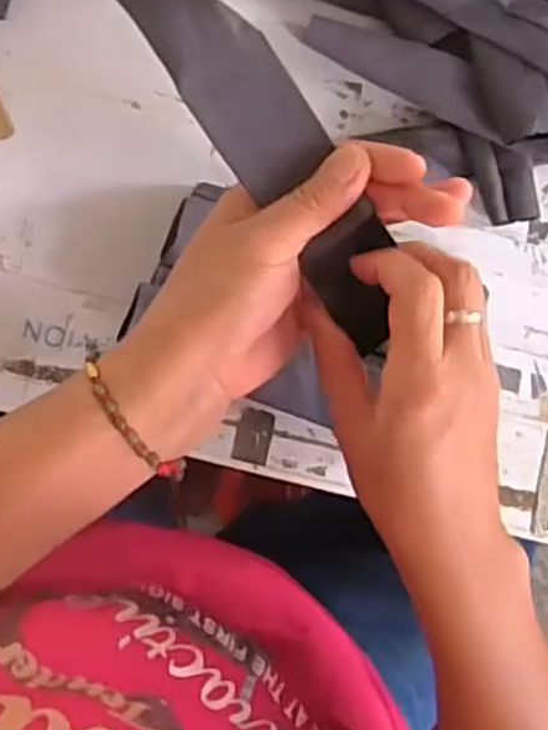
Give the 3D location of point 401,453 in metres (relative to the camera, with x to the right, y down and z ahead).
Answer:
(0.052, 0.035, 0.353)

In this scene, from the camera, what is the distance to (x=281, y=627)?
17.93 inches

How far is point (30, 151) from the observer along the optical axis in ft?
1.643

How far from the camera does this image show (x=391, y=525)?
373 millimetres

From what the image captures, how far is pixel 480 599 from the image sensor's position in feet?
1.242

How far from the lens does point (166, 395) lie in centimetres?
35.5

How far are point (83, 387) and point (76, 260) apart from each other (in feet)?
0.549

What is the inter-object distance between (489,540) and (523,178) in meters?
0.258

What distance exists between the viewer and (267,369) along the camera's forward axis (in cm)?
38.0

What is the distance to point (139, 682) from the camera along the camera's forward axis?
13.86 inches

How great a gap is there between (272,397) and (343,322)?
136 mm

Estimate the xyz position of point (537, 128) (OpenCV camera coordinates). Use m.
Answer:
(0.159, -0.144, 0.500)

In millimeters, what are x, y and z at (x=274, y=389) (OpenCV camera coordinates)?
(0, 13, 512)

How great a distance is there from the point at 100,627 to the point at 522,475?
0.303 m

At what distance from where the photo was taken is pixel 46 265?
1.641 ft

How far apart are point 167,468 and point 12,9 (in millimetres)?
314

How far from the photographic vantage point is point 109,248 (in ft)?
1.632
